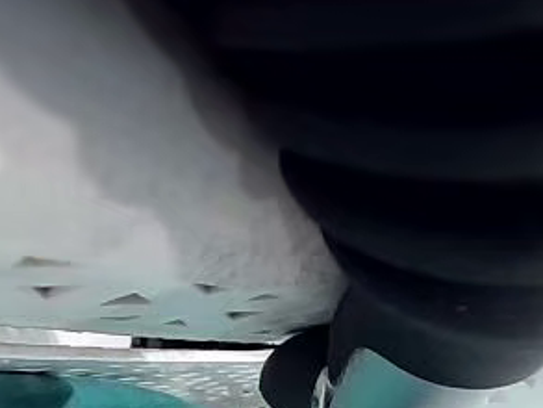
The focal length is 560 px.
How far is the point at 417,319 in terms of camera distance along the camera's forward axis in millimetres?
76

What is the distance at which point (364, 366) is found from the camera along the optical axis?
0.282 ft

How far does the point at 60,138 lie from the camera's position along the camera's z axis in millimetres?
56

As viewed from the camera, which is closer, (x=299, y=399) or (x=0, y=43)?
(x=0, y=43)

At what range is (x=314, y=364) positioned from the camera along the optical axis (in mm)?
100

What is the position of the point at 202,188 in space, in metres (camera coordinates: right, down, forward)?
(-0.008, -0.002, 0.067)

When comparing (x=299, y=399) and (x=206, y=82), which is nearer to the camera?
(x=206, y=82)

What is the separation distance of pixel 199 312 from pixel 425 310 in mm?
32

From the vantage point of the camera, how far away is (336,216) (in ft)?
0.223

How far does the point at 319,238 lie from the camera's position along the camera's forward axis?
0.265 ft

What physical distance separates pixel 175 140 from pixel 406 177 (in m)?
0.025

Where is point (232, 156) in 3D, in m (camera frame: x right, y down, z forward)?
(-0.005, -0.005, 0.067)

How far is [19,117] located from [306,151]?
30 mm

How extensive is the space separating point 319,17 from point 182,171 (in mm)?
22

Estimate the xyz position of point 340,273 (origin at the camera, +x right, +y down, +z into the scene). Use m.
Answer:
(0.010, 0.010, 0.084)

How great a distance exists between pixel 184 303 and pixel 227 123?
0.028m

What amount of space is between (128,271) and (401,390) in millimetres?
45

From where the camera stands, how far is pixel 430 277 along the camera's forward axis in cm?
7.0

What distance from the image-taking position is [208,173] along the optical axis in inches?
2.62

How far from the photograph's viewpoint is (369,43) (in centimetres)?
5.4
